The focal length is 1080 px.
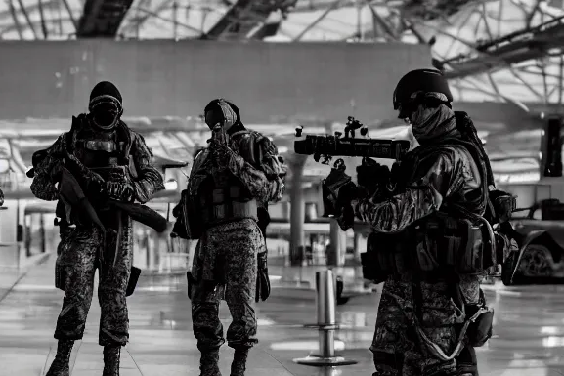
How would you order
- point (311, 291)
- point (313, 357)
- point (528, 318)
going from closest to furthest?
1. point (313, 357)
2. point (528, 318)
3. point (311, 291)

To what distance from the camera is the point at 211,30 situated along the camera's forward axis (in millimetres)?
20371

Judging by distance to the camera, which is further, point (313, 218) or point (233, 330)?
point (313, 218)

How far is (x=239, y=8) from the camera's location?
797 inches

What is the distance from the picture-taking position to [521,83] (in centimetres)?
2542

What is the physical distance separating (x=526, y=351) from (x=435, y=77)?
19.4 feet

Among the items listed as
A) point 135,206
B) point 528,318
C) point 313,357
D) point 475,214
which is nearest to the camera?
point 475,214

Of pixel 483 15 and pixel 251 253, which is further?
pixel 483 15

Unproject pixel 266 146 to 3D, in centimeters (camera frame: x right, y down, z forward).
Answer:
(-10, -28, 713)

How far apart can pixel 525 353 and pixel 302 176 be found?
2025 cm

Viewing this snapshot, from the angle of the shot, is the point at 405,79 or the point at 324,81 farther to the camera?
the point at 324,81

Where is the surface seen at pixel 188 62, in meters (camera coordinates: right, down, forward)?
(-1.73, -2.30, 19.87)

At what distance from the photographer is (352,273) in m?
24.0

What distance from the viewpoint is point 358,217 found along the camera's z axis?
4764mm

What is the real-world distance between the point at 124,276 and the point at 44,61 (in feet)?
43.9

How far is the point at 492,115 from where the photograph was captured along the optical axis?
27.0 meters

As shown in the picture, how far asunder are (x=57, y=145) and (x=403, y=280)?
2988 millimetres

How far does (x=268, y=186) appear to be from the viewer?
22.9 feet

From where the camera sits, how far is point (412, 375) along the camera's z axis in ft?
15.7

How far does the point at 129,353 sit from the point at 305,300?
7.19 metres

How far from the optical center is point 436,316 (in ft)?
15.6

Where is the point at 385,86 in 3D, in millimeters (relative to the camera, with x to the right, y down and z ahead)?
(1916, -1880, 19908)

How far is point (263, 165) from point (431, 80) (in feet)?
7.49
